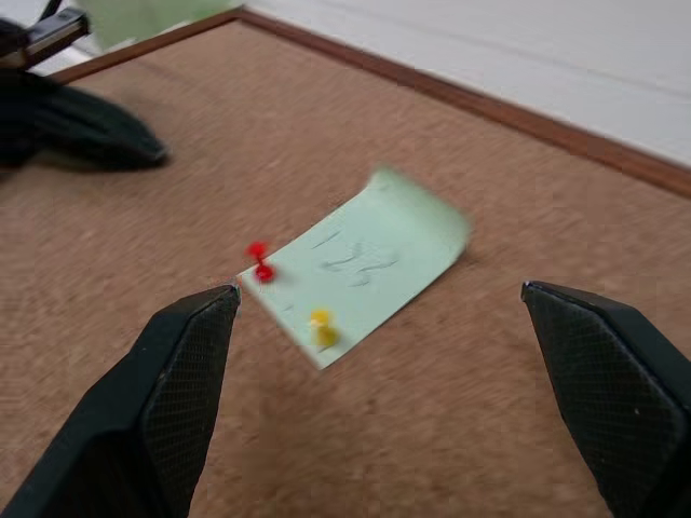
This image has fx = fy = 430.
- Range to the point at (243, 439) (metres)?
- 0.11 metres
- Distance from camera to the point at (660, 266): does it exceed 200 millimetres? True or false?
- False
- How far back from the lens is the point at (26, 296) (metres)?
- 0.16 metres
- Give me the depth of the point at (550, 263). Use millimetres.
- 148 millimetres
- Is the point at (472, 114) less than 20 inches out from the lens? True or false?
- True
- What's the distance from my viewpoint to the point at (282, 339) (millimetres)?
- 135 millimetres
